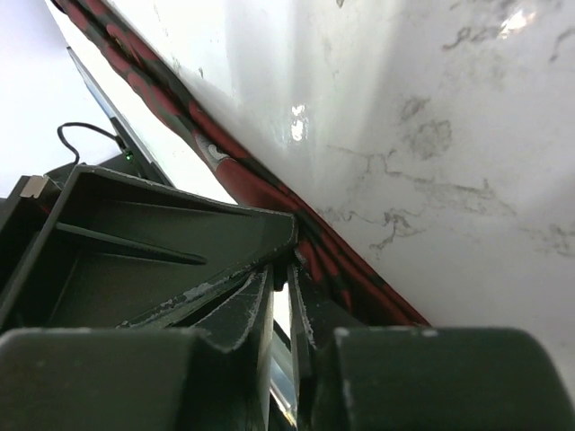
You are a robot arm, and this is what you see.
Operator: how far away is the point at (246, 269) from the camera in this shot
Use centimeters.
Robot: About 12.4 centimeters
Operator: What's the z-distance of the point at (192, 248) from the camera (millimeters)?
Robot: About 129 millimeters
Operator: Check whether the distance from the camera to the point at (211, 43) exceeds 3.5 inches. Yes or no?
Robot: Yes
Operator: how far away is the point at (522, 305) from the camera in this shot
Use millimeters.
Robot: About 73 millimeters
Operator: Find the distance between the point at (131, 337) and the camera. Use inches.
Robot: About 1.4 inches
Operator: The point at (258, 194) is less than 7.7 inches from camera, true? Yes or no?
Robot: Yes
